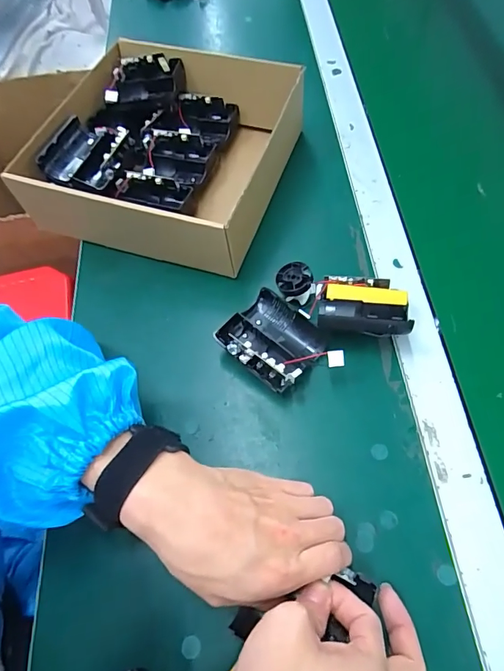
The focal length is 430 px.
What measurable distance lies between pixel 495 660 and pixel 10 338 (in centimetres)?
37.9

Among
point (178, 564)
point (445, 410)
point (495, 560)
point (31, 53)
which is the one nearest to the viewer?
point (178, 564)

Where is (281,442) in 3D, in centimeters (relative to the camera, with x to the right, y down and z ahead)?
(2.5, 8.9, 35.1)

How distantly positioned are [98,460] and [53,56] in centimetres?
106.7

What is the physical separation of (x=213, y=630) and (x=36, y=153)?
1.482ft

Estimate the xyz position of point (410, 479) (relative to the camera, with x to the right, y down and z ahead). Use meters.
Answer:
(0.126, 0.114, 0.327)

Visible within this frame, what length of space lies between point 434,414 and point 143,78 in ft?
1.595

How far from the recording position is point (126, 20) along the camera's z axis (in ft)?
2.399

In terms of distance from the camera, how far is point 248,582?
24.3cm

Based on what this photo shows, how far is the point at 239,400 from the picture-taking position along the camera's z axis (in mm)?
372

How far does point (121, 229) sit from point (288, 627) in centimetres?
35.8

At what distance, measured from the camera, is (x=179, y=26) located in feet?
2.254

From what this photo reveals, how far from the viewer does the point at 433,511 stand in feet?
1.032

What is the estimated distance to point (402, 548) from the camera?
30.5cm

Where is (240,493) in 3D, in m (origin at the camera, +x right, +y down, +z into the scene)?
(-0.007, 0.099, 0.266)

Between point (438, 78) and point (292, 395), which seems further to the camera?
point (438, 78)

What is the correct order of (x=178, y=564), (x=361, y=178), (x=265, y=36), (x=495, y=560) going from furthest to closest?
(x=265, y=36) > (x=361, y=178) > (x=495, y=560) > (x=178, y=564)

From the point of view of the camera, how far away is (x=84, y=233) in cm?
45.6

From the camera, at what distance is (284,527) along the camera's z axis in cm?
26.4

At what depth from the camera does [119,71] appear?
1.697ft

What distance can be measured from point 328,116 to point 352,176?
0.111m

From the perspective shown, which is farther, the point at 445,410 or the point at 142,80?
the point at 142,80

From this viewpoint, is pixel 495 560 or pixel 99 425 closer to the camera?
pixel 99 425
